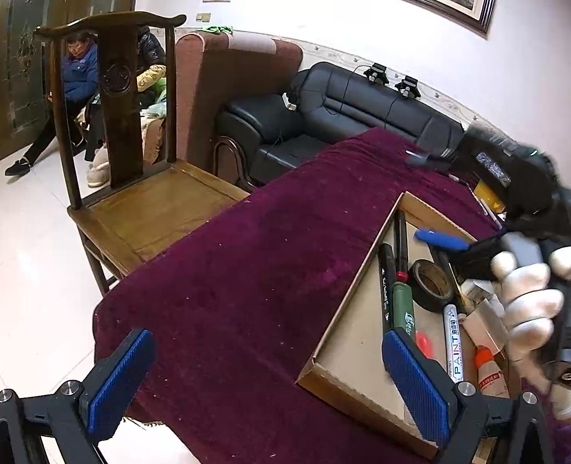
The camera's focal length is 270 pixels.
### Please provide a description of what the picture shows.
A blue-fingered gripper is positioned near a cardboard box of assorted items on a table covered with a dark purple cloth, with a wooden chair and a black sofa nearby.

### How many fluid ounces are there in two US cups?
16 fluid ounces

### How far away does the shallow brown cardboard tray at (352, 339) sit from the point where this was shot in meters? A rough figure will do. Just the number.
0.2

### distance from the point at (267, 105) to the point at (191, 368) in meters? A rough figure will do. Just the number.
1.4

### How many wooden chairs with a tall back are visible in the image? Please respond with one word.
One

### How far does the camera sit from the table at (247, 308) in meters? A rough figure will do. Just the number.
0.2

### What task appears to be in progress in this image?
Handling items in a box

